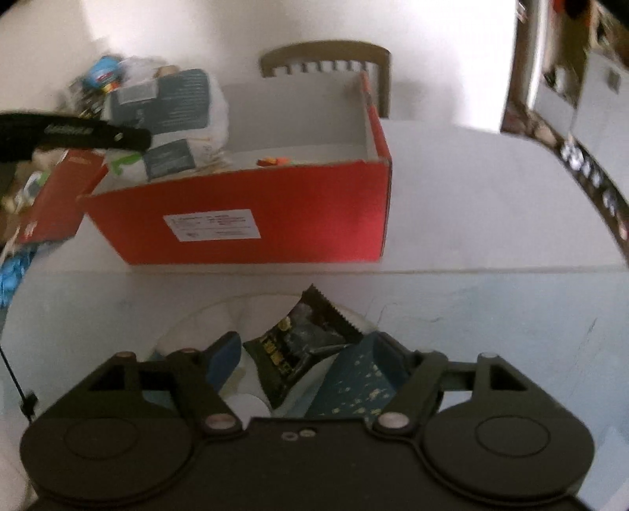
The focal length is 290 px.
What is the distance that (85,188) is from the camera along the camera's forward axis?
0.222 meters

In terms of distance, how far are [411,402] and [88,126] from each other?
0.206 meters

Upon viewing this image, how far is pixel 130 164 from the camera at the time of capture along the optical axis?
0.655 feet

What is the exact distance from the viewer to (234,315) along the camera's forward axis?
24.7cm

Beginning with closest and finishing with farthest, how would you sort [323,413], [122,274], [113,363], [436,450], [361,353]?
1. [436,450]
2. [113,363]
3. [323,413]
4. [361,353]
5. [122,274]

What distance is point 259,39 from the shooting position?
796 mm

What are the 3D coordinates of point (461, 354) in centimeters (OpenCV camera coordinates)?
(11.8, 6.6, 19.8)

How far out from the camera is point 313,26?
749mm

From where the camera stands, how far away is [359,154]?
1.171 feet

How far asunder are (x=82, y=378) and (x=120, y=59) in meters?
1.269

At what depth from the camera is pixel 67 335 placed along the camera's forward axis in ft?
0.832

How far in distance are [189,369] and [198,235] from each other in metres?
0.184

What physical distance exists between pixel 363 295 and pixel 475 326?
0.099m

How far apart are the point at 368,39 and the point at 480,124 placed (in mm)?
577

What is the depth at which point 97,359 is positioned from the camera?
0.232m

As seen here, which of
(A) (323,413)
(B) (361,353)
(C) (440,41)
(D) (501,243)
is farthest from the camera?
(C) (440,41)

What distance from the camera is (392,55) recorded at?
80.6 cm

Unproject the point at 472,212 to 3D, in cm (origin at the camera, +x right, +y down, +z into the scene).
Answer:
(18.0, -6.2, 28.1)

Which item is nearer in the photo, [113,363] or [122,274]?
[113,363]

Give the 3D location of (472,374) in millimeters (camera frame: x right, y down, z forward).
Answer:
(51, 33, 76)

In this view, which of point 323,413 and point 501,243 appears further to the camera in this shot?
point 501,243

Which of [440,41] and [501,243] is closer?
[501,243]

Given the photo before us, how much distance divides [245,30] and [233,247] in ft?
3.220
